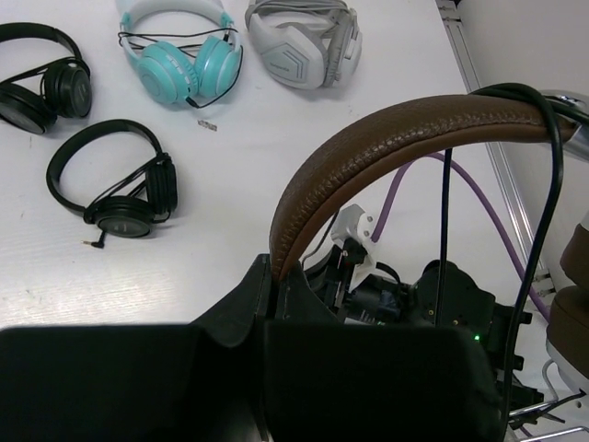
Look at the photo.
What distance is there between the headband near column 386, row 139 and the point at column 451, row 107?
Approx. 2.0 cm.

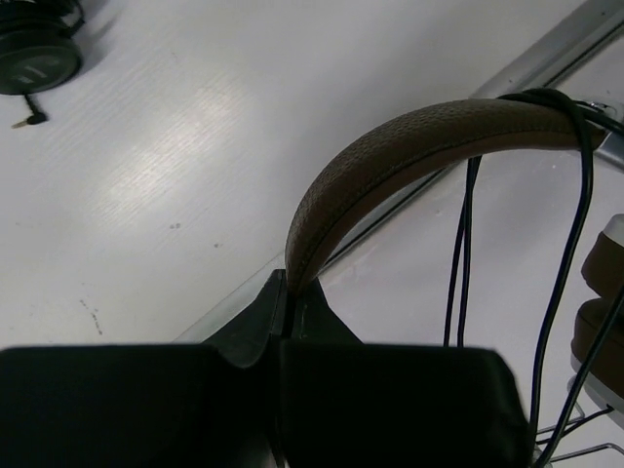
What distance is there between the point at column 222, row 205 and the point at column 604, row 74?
Approx. 36.6 cm.

